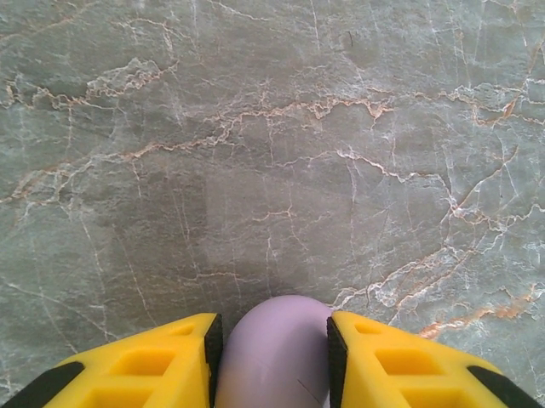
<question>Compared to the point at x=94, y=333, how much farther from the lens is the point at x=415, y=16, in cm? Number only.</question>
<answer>3.6</answer>
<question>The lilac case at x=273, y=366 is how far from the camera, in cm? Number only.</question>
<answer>7.6</answer>
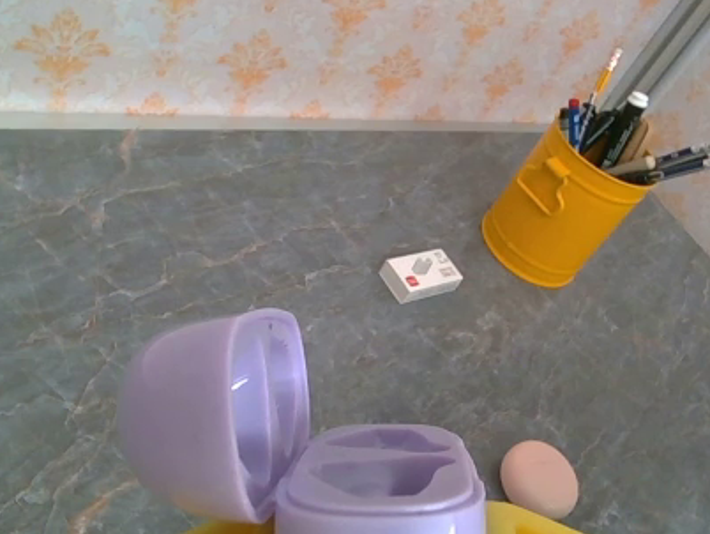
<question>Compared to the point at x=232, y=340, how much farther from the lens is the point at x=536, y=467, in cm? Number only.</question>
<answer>33.6</answer>
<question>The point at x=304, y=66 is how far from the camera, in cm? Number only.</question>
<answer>58.4</answer>
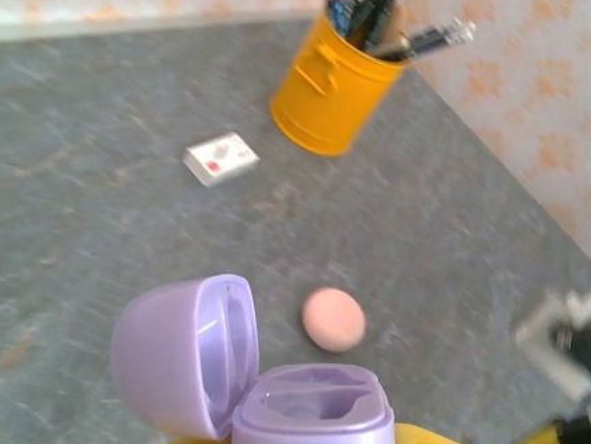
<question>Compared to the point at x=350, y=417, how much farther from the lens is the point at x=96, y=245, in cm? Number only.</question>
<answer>30.4</answer>
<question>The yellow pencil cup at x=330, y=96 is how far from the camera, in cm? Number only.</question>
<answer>47.9</answer>
